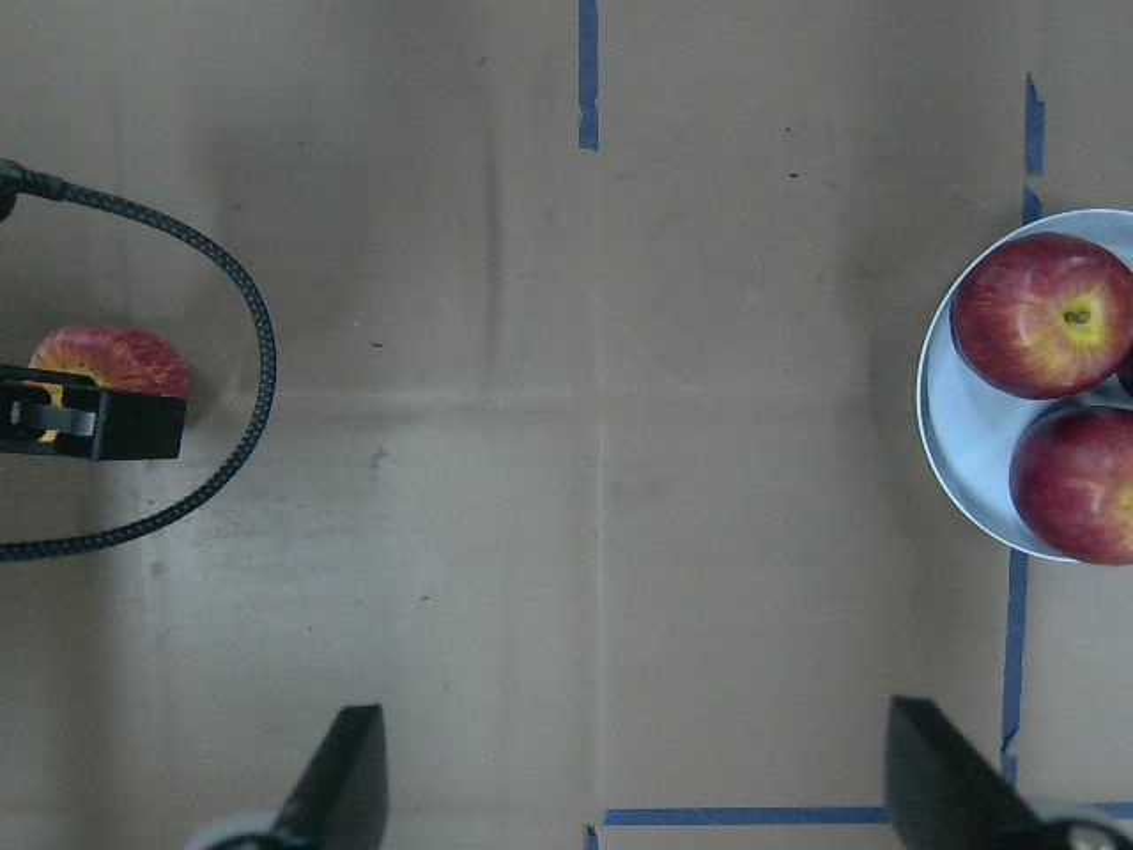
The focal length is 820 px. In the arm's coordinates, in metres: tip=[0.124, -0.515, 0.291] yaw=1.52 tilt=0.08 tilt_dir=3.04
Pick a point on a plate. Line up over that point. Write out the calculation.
Plate: pixel (974, 424)
Spot straight below the gripper: (595, 521)
Gap right in the image ≈ 0.200 m
Gap up in the image ≈ 0.049 m
Image right, in the arm's axes = (cos(yaw), sin(yaw)) = (cos(1.52), sin(1.52)) = (0.051, 0.999)
Image up, in the arm's axes = (-sin(yaw), cos(yaw)) = (-0.999, 0.051)
Move = gap right × image right + gap up × image up = 0.200 × (0.051, 0.999) + 0.049 × (-0.999, 0.051) = (-0.039, 0.202) m
Goal = tip + move = (0.124, -0.515) + (-0.039, 0.202) = (0.085, -0.313) m
Length of the move = √((-0.039)² + 0.202²) = 0.206 m
Lined up before moving (within 0.02 m)? 0.206 ≥ 0.02, so no
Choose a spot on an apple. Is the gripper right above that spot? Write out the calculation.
Apple: pixel (1045, 309)
Spot straight below the gripper: (595, 521)
Gap right in the image ≈ 0.199 m
Gap up in the image ≈ 0.102 m
Image right, in the arm's axes = (cos(yaw), sin(yaw)) = (cos(1.52), sin(1.52)) = (0.051, 0.999)
Image up, in the arm's axes = (-sin(yaw), cos(yaw)) = (-0.999, 0.051)
Move = gap right × image right + gap up × image up = 0.199 × (0.051, 0.999) + 0.102 × (-0.999, 0.051) = (-0.092, 0.204) m
Goal = tip + move = (0.124, -0.515) + (-0.092, 0.204) = (0.032, -0.311) m
Length of the move = √((-0.092)² + 0.204²) = 0.224 m
Lined up (within 0.02 m)? 0.224 ≥ 0.02, so no
